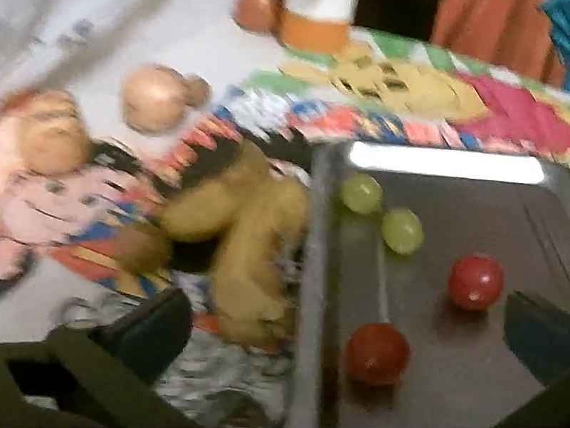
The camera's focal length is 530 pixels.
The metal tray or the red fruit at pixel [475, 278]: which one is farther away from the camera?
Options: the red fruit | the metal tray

the metal tray

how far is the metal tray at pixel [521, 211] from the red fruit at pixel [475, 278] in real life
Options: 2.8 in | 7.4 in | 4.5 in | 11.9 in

4.5 in

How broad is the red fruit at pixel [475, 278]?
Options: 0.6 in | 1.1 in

1.1 in

